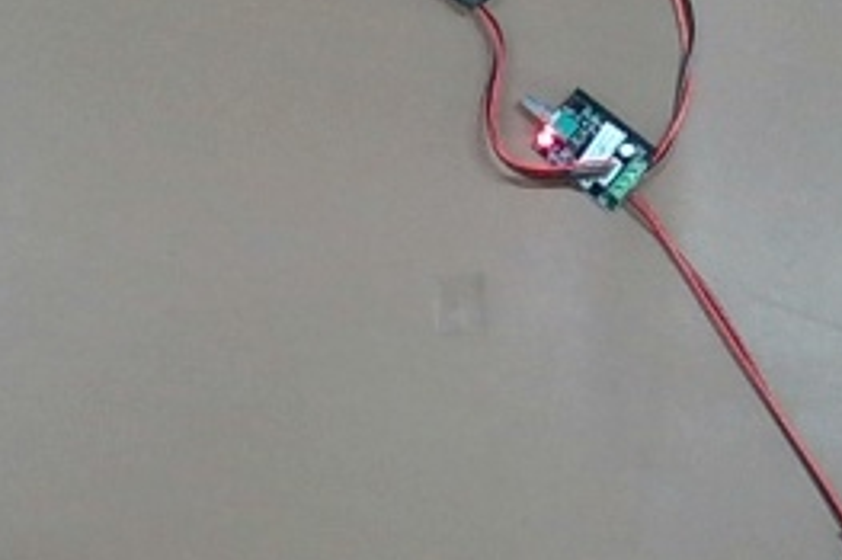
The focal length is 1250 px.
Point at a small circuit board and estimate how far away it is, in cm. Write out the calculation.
Pixel: (581, 136)
Endpoints: (534, 100), (638, 185)
Apparent span = sqrt((638 - 534)^2 + (185 - 100)^2) = 134 px
Physical span: about 6.3 cm
Depth = focal length * physical span / apparent span = 1250 * 6.3 / 134 = 58.8 cm
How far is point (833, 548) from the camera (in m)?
0.596
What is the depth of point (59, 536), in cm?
58.6
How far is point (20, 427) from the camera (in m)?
0.584
